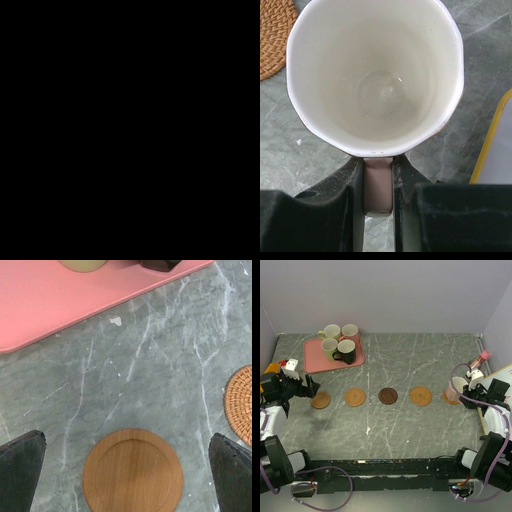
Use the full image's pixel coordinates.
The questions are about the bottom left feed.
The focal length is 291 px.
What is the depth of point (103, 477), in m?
0.255
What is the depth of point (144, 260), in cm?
32.5
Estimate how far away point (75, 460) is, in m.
0.262
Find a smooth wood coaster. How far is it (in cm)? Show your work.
Location: (132, 480)
Endpoints: (82, 480), (183, 480)
Size in the image = 183 − 82 = 101 px
Actual size ≈ 9.0 cm
Depth = focal length × actual size / size in the image = 291 × 9.0 / 101 = 25.9 cm
